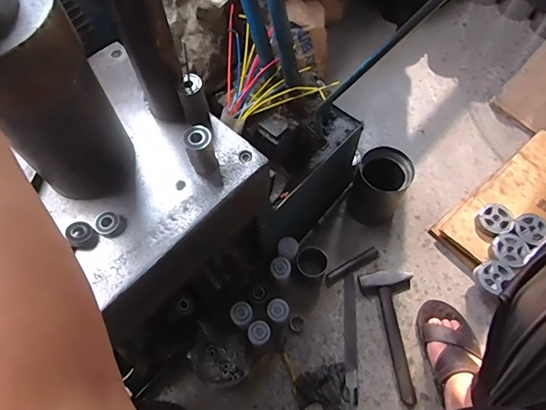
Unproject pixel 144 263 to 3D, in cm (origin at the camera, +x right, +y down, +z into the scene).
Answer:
(-16.8, 7.7, 51.9)

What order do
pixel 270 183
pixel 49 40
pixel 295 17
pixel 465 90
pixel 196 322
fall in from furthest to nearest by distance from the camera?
1. pixel 465 90
2. pixel 295 17
3. pixel 196 322
4. pixel 270 183
5. pixel 49 40

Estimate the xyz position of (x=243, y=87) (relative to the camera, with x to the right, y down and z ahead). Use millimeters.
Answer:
(-53, -208, 710)

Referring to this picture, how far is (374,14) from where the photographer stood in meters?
1.36

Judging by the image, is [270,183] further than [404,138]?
No

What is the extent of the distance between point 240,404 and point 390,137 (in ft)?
2.59

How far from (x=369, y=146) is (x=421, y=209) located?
0.22 metres

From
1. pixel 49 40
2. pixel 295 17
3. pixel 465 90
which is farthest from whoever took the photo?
pixel 465 90

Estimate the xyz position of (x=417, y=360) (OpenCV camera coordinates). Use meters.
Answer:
(0.307, 0.331, 0.868)

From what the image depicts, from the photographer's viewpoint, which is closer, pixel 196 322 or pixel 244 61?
pixel 244 61

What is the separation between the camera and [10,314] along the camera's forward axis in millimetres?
198

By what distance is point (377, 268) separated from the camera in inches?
37.73

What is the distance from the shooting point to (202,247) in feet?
2.91

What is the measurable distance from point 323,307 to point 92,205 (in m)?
0.57

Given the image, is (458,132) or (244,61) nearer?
(244,61)

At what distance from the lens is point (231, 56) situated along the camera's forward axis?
71.8 centimetres

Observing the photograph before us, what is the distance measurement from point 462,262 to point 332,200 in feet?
1.09

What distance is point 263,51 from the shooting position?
26.24 inches

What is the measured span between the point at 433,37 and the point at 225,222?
3.012 feet

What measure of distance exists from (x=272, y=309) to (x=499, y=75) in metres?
1.01

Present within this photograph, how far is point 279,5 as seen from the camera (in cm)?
56.5

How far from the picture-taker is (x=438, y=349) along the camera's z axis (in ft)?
2.73

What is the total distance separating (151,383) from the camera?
0.84 meters
